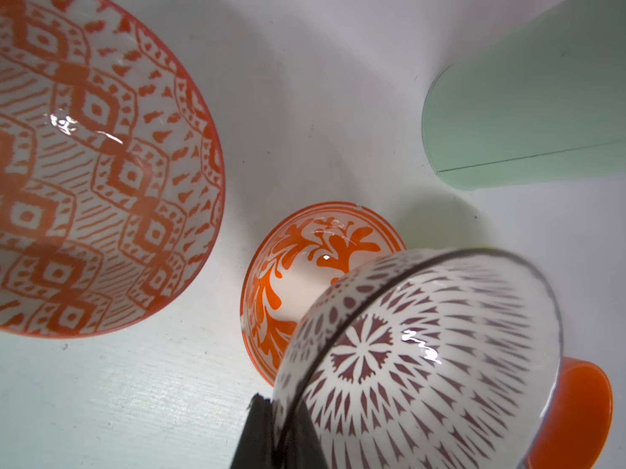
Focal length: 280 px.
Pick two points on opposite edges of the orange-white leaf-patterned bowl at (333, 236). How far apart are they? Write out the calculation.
True size ≈ 10.1 cm
Opposite edges: (243, 336), (368, 209)
Apparent size = √((368 - 243)² + (336 - 209)²) = 178 px
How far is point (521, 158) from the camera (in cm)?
18.3
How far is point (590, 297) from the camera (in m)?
0.332
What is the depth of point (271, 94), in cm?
20.4
